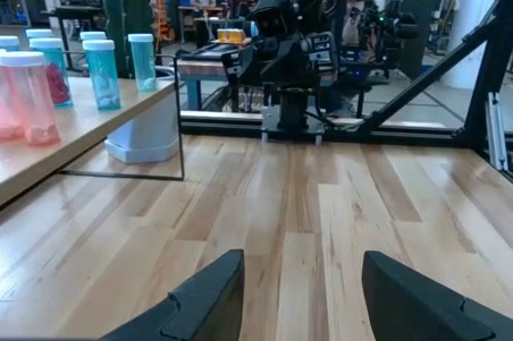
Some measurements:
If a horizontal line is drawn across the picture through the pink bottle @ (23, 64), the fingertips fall below it.
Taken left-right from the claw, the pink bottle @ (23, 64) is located 176 mm to the left.
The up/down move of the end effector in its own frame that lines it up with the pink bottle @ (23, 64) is 61 mm up.
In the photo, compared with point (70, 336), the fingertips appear higher.
